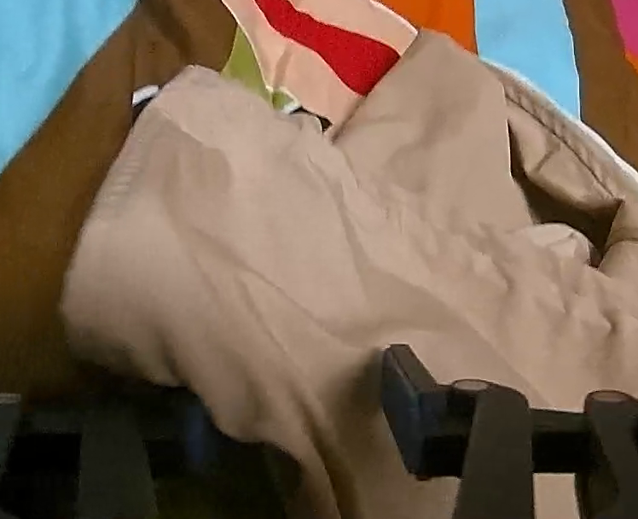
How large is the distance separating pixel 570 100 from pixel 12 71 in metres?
0.369

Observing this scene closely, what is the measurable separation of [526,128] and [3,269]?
11.32 inches

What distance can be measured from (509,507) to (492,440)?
17 mm

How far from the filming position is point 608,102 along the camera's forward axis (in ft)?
1.407

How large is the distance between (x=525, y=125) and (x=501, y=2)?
6.77 inches

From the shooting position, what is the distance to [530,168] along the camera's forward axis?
33.1 centimetres

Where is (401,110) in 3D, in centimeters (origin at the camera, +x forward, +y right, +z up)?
(31.0, 4.2, 7.4)

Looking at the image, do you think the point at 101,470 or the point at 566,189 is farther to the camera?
the point at 566,189

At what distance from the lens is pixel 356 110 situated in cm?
30.7

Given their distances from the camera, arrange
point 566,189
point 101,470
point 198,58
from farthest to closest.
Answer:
1. point 566,189
2. point 198,58
3. point 101,470

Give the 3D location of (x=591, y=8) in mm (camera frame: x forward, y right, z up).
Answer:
(500, 248, 222)

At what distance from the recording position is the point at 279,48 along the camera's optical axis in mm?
330

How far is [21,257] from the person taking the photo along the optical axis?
0.179m

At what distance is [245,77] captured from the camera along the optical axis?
11.59 inches

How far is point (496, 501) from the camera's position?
70 mm

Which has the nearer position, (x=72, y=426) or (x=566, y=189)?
(x=72, y=426)

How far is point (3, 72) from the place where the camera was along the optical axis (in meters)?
0.191

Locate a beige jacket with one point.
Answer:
[325, 230]
